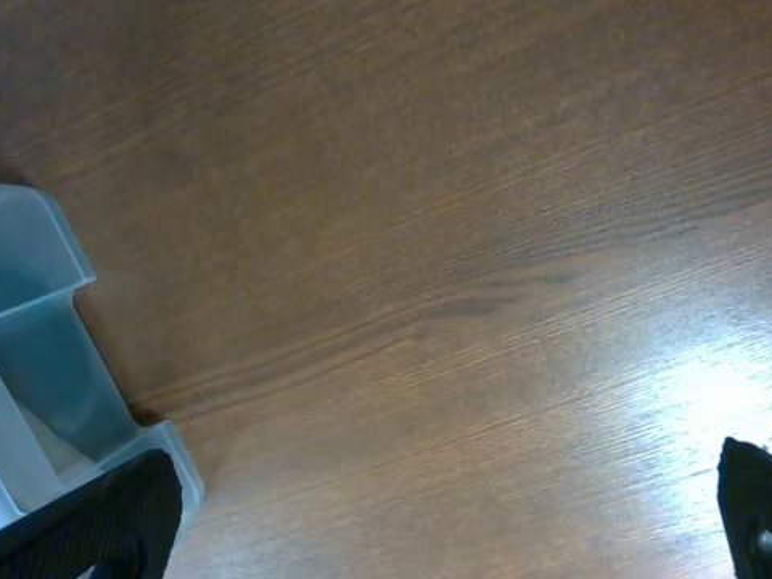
<question>Robot, is the container at [0, 322] under 0.13 m from your finger tips? (Y/N)</question>
<answer>N</answer>
